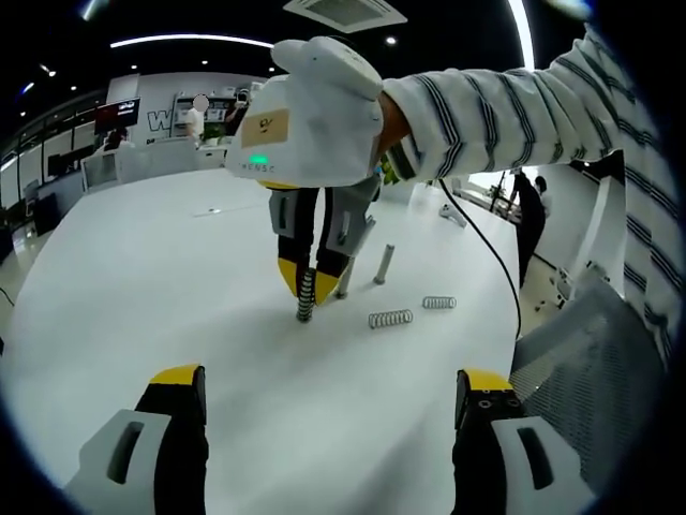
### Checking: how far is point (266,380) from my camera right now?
It's 16.2 centimetres away.

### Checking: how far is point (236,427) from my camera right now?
It's 12.0 centimetres away.

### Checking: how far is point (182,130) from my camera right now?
It's 390.3 centimetres away.

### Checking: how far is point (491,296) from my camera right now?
It's 34.7 centimetres away.

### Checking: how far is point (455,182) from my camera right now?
It's 332.9 centimetres away.

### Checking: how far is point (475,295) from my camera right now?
It's 33.7 centimetres away.

